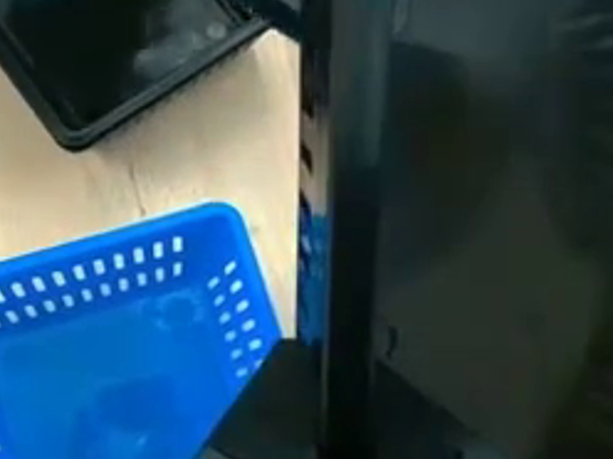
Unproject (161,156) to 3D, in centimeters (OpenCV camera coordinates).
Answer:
(-6.0, -3.0, 32.6)

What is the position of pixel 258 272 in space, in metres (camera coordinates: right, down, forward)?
(-0.017, 0.015, 0.271)

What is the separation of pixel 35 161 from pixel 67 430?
0.11m

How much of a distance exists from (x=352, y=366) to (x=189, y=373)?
0.784 feet

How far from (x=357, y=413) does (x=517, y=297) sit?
11.5cm

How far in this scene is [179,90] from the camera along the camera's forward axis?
0.32 m

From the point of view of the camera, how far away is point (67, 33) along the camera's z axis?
1.075ft

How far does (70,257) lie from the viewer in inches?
10.45

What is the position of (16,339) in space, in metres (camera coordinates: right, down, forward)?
(-0.111, 0.042, 0.296)

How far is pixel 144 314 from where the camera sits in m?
0.31

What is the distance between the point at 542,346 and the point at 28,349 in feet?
0.63

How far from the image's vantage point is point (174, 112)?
0.33 metres

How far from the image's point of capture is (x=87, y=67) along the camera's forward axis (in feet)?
1.07

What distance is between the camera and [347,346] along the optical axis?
78 mm

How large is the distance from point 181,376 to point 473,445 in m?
0.24

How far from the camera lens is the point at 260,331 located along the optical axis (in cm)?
27.6

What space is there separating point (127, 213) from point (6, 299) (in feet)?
0.21

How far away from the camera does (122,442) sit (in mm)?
297

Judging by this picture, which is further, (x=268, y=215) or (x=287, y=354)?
(x=268, y=215)
